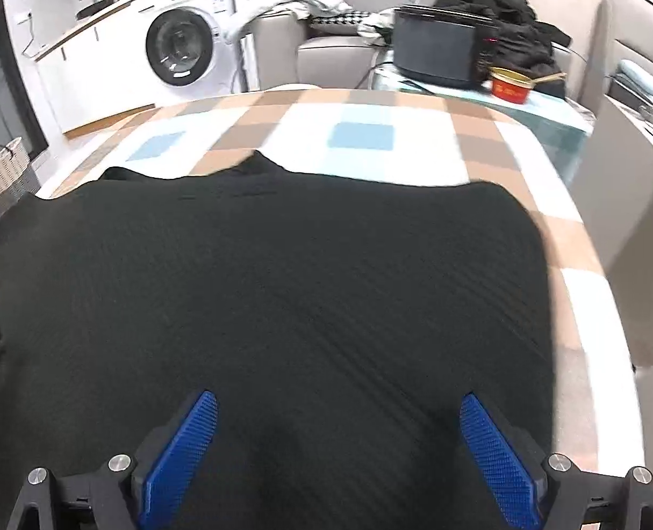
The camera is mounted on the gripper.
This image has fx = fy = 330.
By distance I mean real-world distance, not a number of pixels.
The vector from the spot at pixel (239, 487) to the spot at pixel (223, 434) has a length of 1 in.
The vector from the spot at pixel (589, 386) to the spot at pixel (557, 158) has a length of 31 in.
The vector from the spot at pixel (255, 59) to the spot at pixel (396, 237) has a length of 59 in.
